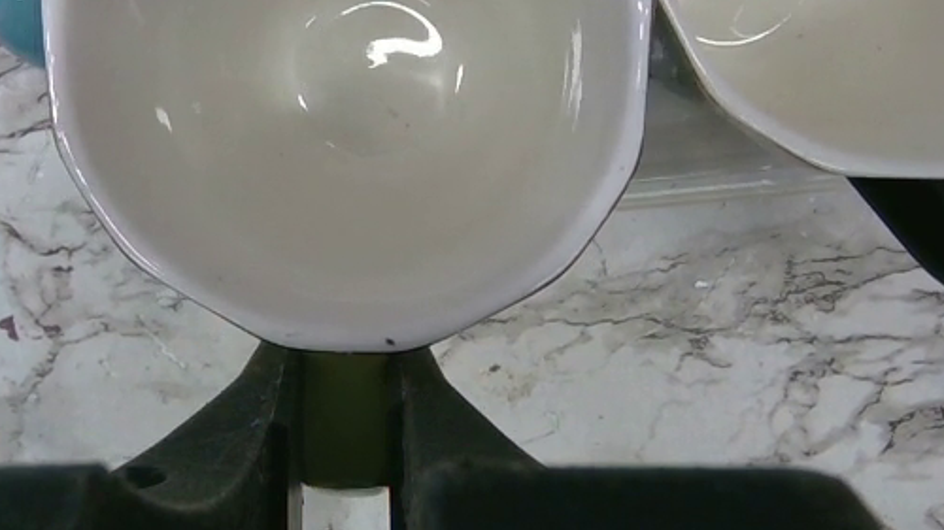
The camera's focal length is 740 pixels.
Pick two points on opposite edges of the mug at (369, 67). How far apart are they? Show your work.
Actual span ~ 7.9 cm
Edges: (48, 67), (644, 67)
Apparent span = 644 - 48 = 596 px
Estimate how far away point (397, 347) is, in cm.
10.6
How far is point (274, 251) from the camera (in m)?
0.111
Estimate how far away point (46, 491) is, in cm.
3.6
